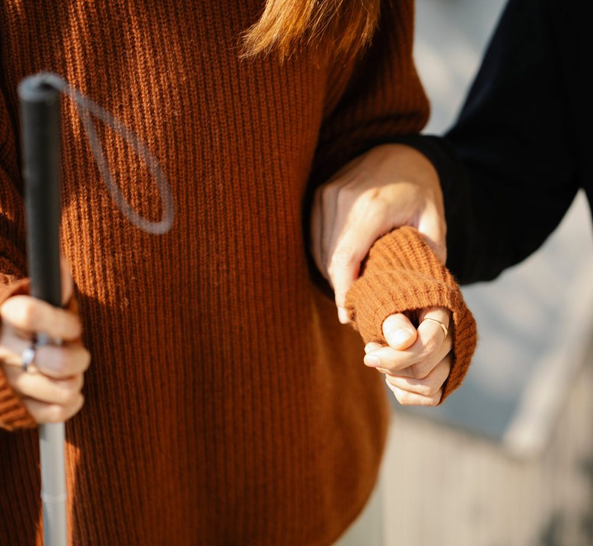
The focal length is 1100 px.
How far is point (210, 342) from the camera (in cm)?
129.6
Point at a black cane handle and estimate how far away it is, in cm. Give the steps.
Pixel: (41, 184)
Opposite edges: (38, 76), (48, 302)
Size in the image = √((48 − 38)² + (302 − 76)²) = 226 px
Physical size ≈ 19.3 cm
Depth = focal length × physical size / size in the image = 1100 × 19.3 / 226 = 93.9 cm
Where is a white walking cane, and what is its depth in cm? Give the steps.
Pixel: (47, 236)
Opposite edges: (54, 542), (68, 86)
Size in the image = √((68 − 54)² + (542 − 86)²) = 456 px
Physical size ≈ 40.4 cm
Depth = focal length × physical size / size in the image = 1100 × 40.4 / 456 = 97.5 cm
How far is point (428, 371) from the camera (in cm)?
112.3
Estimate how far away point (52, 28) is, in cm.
113.1
